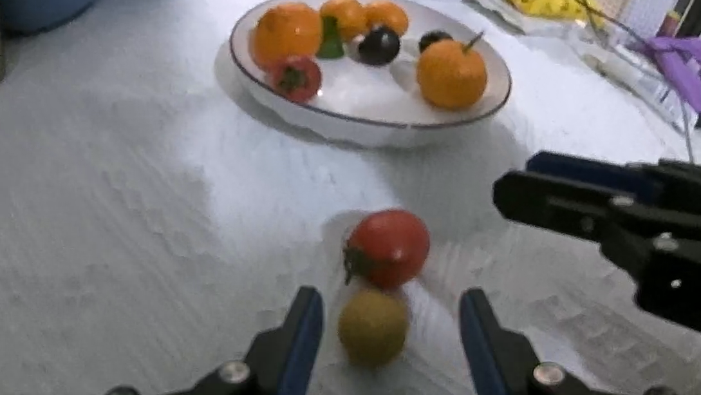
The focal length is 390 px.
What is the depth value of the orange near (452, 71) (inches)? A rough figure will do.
About 8 inches
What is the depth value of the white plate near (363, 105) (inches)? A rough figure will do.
About 9 inches
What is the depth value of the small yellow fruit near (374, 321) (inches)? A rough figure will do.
About 5 inches
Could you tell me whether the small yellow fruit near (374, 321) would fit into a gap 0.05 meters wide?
Yep
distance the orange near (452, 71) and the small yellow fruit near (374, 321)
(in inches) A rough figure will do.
About 6 inches
